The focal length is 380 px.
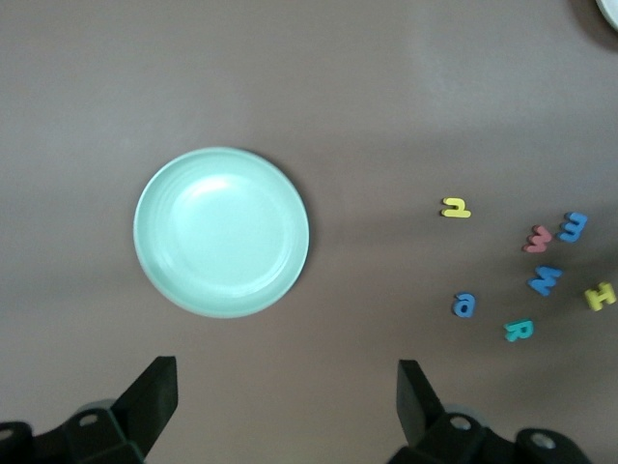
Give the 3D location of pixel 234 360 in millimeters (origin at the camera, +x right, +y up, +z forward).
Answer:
(-104, -166, 500)

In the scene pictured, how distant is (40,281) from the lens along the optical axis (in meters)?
0.46

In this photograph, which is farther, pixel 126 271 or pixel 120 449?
pixel 126 271

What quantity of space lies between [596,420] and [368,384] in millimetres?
363

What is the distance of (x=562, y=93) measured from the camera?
440 millimetres

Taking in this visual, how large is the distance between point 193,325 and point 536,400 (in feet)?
1.66

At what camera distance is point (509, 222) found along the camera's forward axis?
47.7cm

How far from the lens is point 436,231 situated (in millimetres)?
473

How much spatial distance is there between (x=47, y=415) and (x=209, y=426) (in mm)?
215

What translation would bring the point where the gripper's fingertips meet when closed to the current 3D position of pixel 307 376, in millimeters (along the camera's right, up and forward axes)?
(4, -131, 350)

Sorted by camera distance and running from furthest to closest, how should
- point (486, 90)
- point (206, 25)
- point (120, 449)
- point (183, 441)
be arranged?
point (183, 441) → point (486, 90) → point (206, 25) → point (120, 449)

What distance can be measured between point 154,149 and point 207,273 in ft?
0.52

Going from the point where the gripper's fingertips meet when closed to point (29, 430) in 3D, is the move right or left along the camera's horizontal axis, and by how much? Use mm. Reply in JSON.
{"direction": "left", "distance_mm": 66}

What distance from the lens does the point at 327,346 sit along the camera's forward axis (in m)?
0.50

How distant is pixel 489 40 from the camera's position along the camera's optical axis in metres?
0.42

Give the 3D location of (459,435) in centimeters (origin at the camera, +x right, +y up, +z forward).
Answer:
(3.9, -5.3, 10.0)

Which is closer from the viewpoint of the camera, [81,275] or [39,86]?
[39,86]

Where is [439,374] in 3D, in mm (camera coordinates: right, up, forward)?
(181, -196, 527)

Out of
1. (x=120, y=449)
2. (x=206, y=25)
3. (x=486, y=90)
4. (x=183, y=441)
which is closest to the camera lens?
(x=120, y=449)

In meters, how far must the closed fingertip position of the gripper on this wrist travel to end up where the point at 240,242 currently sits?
0.31

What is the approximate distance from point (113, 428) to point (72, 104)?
0.42 meters

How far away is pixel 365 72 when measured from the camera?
420mm

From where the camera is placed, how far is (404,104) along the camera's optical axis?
1.416ft

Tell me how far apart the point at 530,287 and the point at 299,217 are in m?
0.33

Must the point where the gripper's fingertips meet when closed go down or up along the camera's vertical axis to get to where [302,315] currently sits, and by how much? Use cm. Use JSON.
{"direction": "down", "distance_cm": 4.2}

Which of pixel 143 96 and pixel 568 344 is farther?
pixel 568 344

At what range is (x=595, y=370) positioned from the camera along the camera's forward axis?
1.780 ft
